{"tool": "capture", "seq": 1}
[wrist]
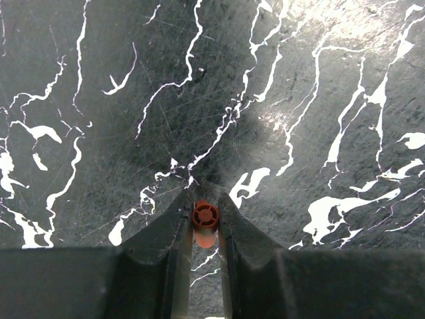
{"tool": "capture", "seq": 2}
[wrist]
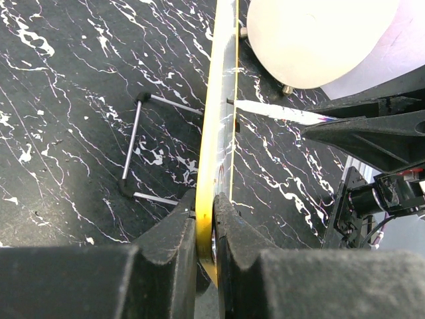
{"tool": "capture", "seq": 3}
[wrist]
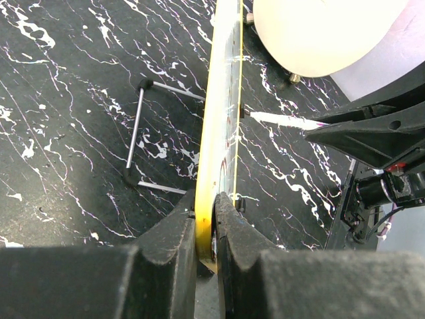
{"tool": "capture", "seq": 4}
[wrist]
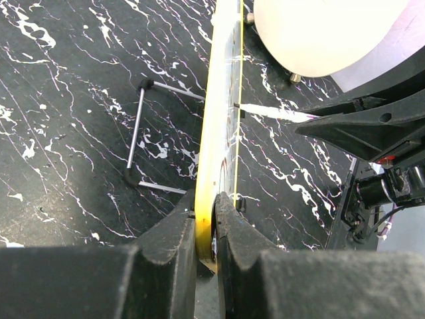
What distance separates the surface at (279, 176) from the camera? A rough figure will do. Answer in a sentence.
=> Relative to the camera, the surface at (279, 176) sits at a depth of 19 in.
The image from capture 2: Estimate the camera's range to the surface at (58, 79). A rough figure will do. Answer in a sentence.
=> The scene depth at the surface at (58, 79) is 14 in.
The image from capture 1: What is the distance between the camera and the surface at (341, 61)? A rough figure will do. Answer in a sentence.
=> The distance between the camera and the surface at (341, 61) comes out to 5 in.
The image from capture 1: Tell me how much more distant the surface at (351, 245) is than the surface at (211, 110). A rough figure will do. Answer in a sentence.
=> Depth-wise, the surface at (351, 245) exceeds the surface at (211, 110) by 2 in.
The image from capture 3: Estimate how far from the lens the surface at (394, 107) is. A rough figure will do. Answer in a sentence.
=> From the lens, the surface at (394, 107) is about 10 in away.
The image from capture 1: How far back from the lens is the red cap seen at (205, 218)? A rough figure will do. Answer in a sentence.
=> Judging by eye, the red cap seen at (205, 218) is 5 in from the camera.
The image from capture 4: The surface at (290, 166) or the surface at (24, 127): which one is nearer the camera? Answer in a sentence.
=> In the comparison between the surface at (290, 166) and the surface at (24, 127), the closer to the camera is the surface at (24, 127).
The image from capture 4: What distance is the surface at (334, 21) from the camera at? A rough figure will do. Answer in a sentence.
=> The scene depth at the surface at (334, 21) is 19 in.
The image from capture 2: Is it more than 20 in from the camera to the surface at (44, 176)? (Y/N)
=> N
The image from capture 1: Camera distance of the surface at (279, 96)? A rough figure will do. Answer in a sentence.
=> The estimated depth of the surface at (279, 96) from the camera is 5 in.
